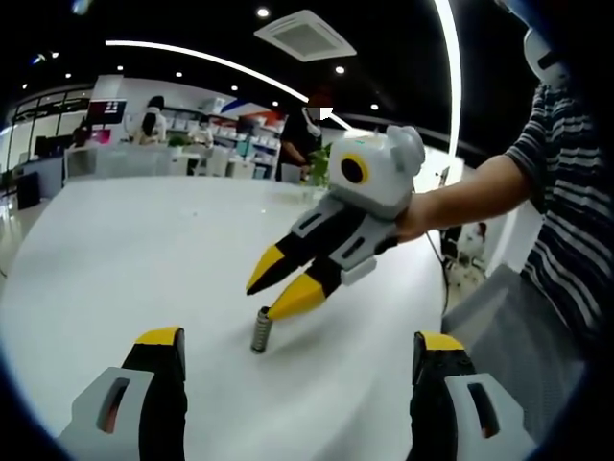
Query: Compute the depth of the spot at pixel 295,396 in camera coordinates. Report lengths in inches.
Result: about 5.8 in
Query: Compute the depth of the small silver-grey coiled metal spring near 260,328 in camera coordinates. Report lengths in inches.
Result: about 6.8 in
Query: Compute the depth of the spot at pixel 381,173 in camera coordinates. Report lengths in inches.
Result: about 5.8 in
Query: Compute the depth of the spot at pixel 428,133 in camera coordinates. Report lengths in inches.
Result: about 131.7 in
